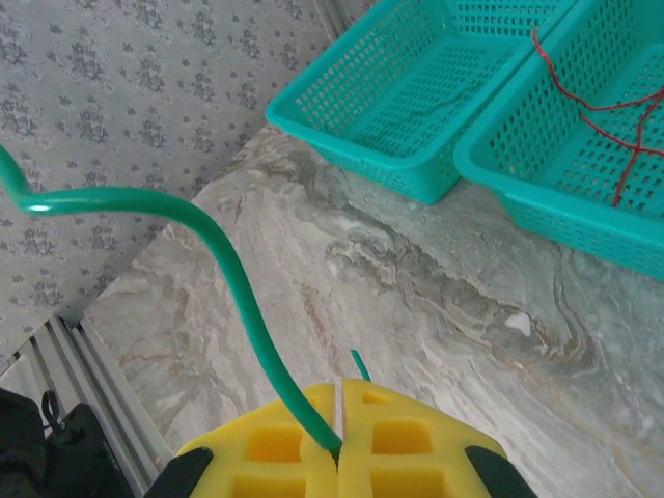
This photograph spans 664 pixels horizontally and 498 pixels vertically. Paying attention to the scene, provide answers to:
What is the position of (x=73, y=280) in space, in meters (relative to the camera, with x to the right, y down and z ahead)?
(-0.415, 0.050, 0.640)

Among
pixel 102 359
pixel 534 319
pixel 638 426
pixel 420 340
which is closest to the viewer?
pixel 638 426

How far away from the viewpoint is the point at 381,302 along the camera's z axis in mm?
409

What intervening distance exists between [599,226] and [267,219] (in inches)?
15.75

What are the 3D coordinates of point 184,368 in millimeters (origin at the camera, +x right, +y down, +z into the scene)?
(-172, 137, 464)

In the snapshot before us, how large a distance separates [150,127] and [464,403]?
23.43 inches

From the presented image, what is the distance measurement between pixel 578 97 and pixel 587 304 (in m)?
0.214

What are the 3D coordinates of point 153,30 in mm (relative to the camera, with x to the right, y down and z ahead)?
(-265, -322, 590)

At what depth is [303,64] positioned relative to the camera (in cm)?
78.8

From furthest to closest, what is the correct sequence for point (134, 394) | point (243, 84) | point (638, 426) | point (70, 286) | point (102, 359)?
point (243, 84) > point (70, 286) > point (102, 359) > point (134, 394) > point (638, 426)

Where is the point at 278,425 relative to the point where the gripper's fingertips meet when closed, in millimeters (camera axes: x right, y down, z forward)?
(-11, -4, -22)

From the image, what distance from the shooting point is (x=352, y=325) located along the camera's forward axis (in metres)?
0.408

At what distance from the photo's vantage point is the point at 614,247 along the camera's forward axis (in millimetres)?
304

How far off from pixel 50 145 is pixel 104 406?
35.9cm

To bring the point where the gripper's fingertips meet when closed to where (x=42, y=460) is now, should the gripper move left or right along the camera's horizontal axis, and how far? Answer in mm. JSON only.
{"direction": "left", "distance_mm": 251}

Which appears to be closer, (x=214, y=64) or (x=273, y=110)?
(x=273, y=110)

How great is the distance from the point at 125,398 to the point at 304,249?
0.906ft

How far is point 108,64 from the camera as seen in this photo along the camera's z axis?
56.7 centimetres

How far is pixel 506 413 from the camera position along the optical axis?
307 mm

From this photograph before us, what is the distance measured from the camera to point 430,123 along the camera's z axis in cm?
52.6

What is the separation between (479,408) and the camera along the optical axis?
0.317 meters

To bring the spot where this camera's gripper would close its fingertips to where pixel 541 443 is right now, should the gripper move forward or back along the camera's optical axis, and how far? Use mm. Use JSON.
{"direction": "forward", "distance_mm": 194}

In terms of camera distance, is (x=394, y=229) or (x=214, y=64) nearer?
(x=394, y=229)

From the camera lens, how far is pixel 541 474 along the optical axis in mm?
278

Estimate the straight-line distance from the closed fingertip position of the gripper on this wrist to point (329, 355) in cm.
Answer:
31.2

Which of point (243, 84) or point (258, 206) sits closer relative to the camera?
point (258, 206)

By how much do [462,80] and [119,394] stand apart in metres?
0.598
